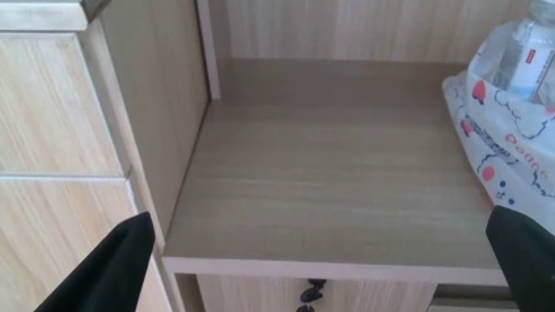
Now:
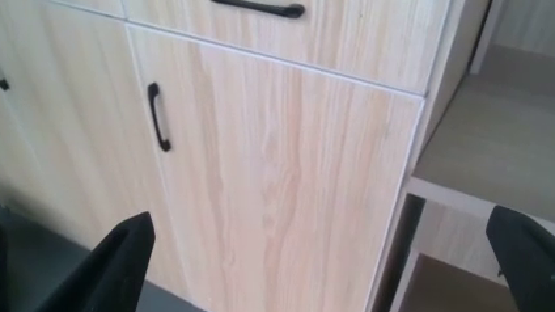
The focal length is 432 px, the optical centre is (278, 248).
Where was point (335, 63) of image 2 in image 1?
[0, 164]
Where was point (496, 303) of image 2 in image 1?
hidden
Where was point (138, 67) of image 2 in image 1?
out of view
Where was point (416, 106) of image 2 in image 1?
[123, 189]
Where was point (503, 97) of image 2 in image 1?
[250, 119]
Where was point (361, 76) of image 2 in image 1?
[41, 171]
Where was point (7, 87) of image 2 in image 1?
out of view
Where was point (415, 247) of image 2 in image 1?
out of view
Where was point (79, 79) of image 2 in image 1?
out of view
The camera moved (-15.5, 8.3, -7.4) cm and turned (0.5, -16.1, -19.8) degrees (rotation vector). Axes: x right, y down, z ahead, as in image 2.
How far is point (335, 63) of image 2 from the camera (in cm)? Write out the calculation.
Same point in image 1: (0, 164)
Lens distortion: small
Without the rotation = (0, 164) rotated by (-0.5, 16.1, 19.8) degrees = (184, 118)
Shift in x = 184 - 335 = -151 px
Pixels from centre = 184 - 278 = -94 px
Depth = (focal length * move right - pixels from centre * move ahead) / shift = (432 * (-15.5) - (-94) * (-7.4)) / (-151) = (-6696 - 695.6) / (-151) = -7391.6 / (-151) = 49.0 cm
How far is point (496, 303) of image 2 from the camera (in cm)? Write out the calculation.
Same point in image 1: hidden, so can't triangulate
Estimated depth ~ 103.9 cm
